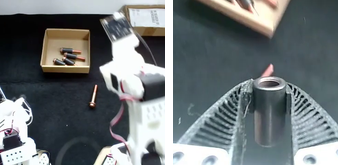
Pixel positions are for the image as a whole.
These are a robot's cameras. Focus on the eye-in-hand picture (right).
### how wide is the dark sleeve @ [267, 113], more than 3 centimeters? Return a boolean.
False

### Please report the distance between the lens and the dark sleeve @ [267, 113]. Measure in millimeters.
121

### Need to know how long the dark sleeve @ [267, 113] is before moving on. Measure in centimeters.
4.3

